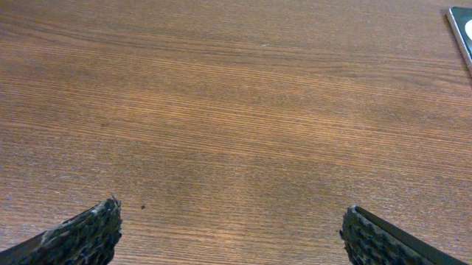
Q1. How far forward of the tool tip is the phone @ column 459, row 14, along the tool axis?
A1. 26.2 cm more.

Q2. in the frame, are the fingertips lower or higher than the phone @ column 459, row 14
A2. The fingertips are lower in the frame.

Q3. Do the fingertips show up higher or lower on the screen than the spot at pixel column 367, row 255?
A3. In the photo, the fingertips appear higher than the spot at pixel column 367, row 255.

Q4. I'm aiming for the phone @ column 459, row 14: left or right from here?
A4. Right, that's it.

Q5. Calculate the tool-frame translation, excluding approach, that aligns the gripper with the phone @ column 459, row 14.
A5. Move the gripper 27.9 cm right and 7.4 cm up.

